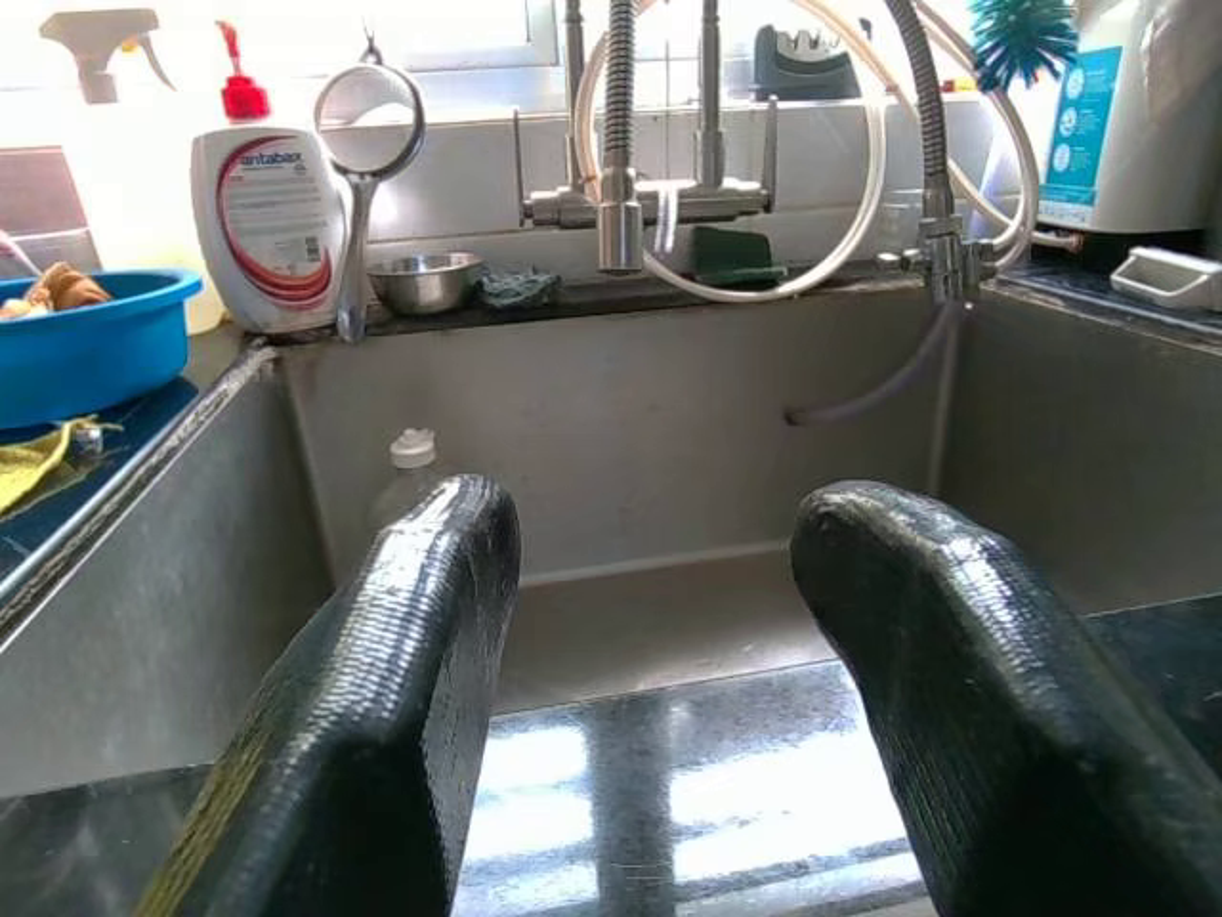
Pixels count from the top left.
Confirm or deny: the bowl at <417, 285> is wider than 4.1 centimeters.
A) No
B) Yes
Answer:
B
How far does the camera sit from the bowl at <417, 285>?
A) 8.5 centimeters
B) 28.9 centimeters
C) 15.7 centimeters
D) 53.2 centimeters
Answer:
D
For this image, determine the depth of the plastic bottle at <264, 186>.
A) 103.2 centimeters
B) 49.3 centimeters
C) 11.2 centimeters
D) 23.5 centimeters
Answer:
B
